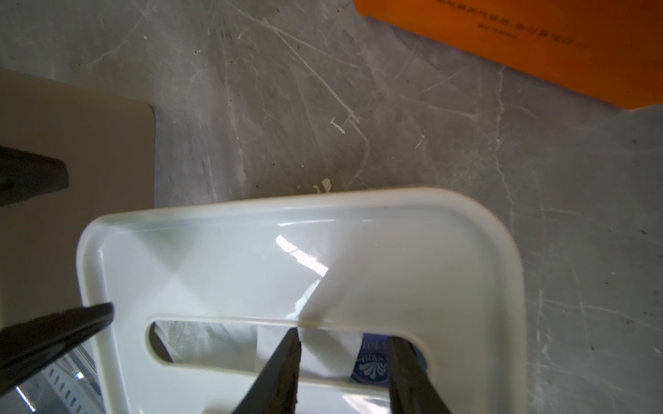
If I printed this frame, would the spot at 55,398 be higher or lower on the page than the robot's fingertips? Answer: lower
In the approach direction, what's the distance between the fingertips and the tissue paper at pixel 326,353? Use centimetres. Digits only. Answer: 0.5
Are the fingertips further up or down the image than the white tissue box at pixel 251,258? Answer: down
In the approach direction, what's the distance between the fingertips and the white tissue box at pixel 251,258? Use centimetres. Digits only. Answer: 2.2
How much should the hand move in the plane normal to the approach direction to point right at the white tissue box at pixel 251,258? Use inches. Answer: left 1.6 / up 0.8
